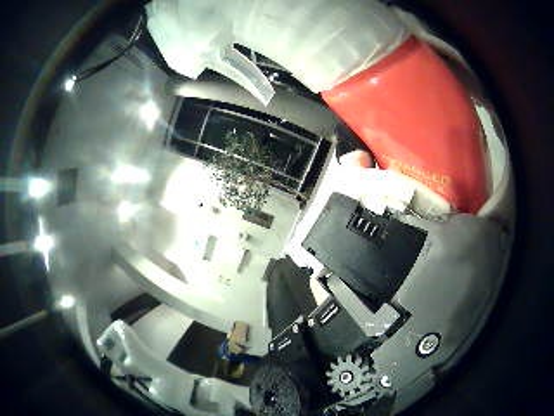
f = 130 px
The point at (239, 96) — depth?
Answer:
~1.955 metres
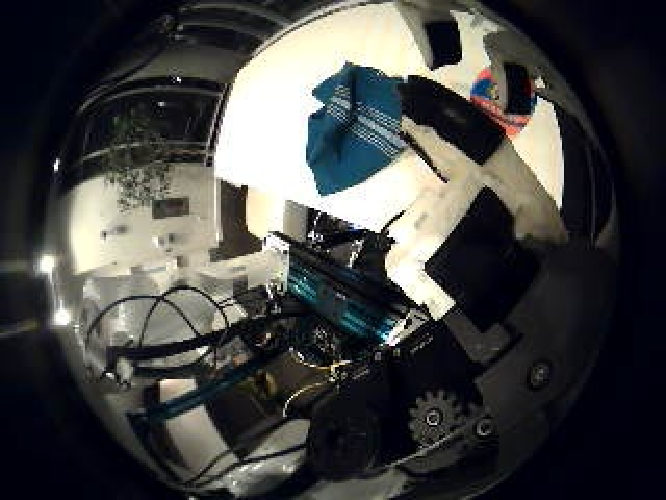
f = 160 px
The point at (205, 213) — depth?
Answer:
~2.760 metres
